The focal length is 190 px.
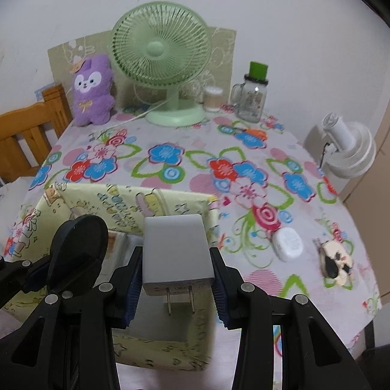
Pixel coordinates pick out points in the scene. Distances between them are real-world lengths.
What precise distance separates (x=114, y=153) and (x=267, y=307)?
1.292 ft

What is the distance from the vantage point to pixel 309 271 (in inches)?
8.88

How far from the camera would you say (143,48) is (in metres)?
0.27

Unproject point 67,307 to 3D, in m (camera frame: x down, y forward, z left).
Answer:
(0.051, 0.057, 0.057)

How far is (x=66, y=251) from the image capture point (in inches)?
3.53

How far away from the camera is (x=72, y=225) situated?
9.7 cm

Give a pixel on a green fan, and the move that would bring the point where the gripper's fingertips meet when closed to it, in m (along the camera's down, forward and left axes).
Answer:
(163,51), offset (-0.324, 0.148, 0.040)

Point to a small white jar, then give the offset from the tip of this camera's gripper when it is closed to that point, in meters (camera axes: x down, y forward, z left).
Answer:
(212, 97), offset (-0.340, 0.381, -0.071)

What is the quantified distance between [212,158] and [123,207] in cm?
23.5

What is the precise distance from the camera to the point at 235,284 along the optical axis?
3.19 inches

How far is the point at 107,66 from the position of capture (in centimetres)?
39.2

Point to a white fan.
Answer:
(349, 147)

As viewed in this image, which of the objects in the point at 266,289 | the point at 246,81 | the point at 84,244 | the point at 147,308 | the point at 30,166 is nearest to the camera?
the point at 84,244

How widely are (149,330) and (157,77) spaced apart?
440 mm

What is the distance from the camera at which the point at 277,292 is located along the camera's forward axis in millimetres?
205

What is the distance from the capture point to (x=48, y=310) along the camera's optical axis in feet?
0.15

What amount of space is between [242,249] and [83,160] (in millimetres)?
365

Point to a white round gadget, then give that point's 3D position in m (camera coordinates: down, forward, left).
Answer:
(289, 243), at (0.067, 0.236, -0.137)

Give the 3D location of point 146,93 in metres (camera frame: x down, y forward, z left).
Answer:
(-0.338, 0.530, 0.151)

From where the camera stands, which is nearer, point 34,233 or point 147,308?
point 34,233

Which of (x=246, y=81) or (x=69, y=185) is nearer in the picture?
(x=69, y=185)

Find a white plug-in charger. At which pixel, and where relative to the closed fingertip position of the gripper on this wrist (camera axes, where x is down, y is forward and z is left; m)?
(178, 249), offset (-0.013, -0.025, -0.003)

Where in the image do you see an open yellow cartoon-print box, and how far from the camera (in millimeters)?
(130, 207), 190 millimeters
